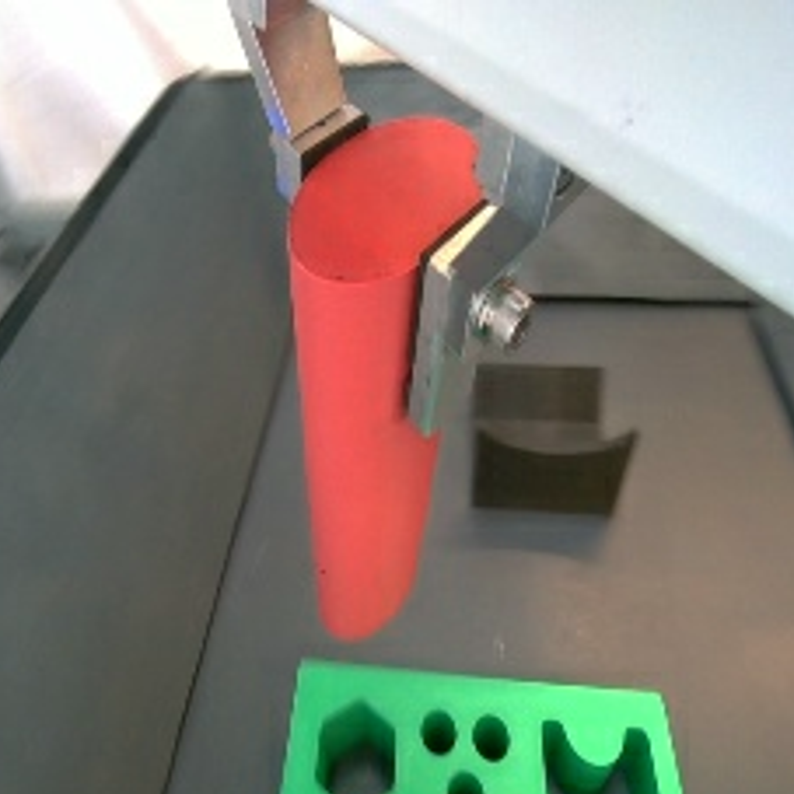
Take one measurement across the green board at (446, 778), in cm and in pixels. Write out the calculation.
Physical span ~ 22.7 cm
Opposite edges: (285, 778), (676, 778)
Apparent span = 676 - 285 = 391 px
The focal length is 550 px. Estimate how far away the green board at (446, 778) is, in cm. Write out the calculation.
Depth = focal length * physical span / apparent span = 550 * 22.7 / 391 = 31.9 cm
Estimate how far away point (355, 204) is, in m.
0.127
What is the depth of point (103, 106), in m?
0.840
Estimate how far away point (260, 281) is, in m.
0.621
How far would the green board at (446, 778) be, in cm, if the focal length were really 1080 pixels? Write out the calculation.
Depth = focal length * physical span / apparent span = 1080 * 22.7 / 391 = 62.7 cm
